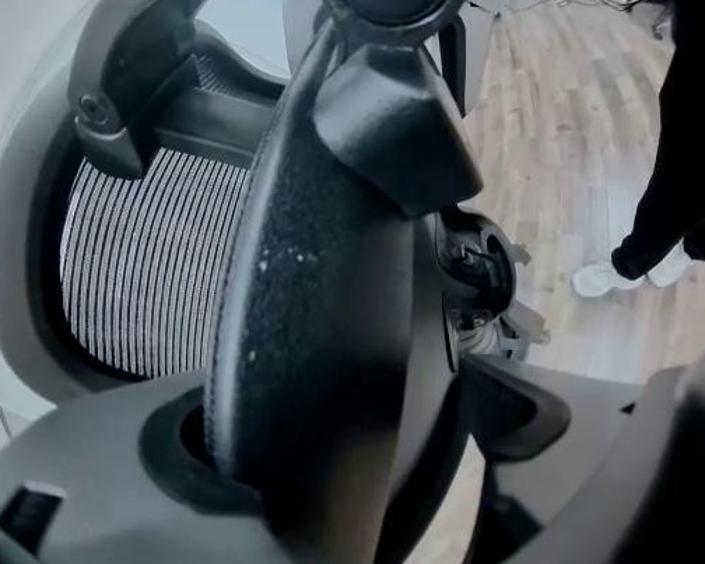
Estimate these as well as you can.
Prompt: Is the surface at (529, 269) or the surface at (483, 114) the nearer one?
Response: The surface at (529, 269).

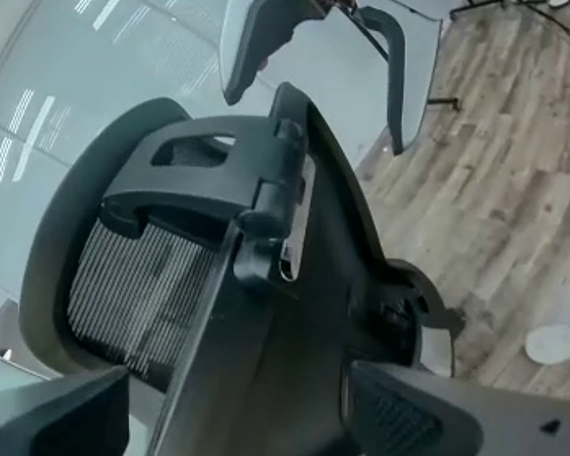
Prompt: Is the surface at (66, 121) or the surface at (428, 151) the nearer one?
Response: The surface at (66, 121).

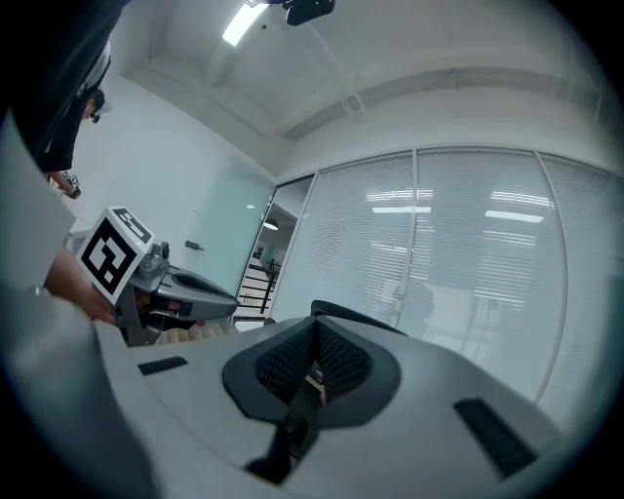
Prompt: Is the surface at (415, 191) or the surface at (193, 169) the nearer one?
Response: The surface at (415, 191).

